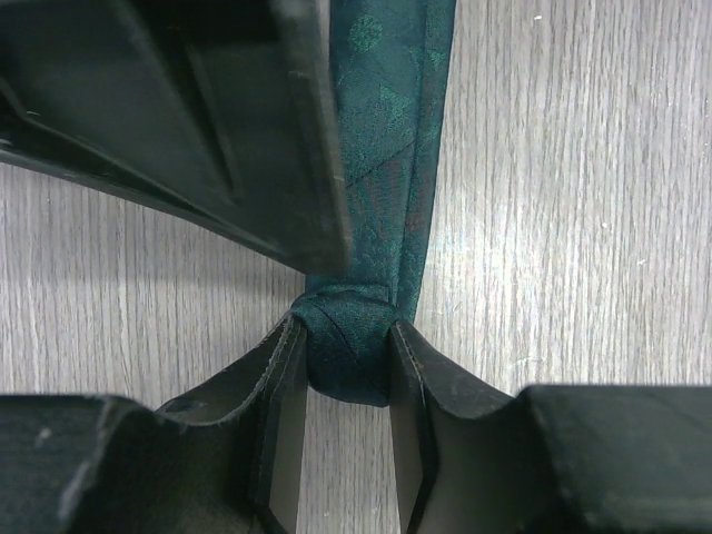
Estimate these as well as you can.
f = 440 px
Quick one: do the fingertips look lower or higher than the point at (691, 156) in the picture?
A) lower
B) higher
A) lower
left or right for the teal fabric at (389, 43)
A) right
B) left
A) right
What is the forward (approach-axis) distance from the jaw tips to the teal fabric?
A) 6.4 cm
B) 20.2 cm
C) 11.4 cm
A) 6.4 cm
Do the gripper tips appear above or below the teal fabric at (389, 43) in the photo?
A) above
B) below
B) below
